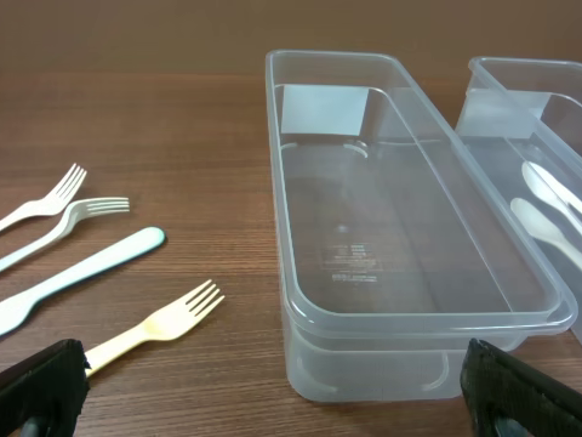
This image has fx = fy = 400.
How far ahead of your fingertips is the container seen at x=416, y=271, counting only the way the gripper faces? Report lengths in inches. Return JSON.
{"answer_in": 7.6}
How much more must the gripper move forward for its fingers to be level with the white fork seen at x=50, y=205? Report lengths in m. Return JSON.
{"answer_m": 0.239}
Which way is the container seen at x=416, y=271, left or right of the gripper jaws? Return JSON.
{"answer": "right"}
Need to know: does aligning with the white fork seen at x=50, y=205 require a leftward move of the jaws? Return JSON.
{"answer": true}
